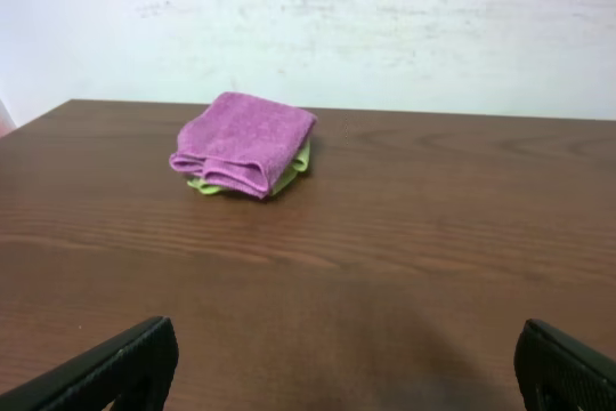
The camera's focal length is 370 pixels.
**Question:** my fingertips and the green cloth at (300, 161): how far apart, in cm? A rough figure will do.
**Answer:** 34

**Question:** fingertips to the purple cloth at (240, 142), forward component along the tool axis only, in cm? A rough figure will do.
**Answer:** 32

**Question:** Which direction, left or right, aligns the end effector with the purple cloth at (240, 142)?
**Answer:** left

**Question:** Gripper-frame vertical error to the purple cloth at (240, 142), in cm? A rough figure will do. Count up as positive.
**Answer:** -4

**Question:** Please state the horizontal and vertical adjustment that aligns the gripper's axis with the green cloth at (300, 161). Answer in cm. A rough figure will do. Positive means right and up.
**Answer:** (-5, -7)

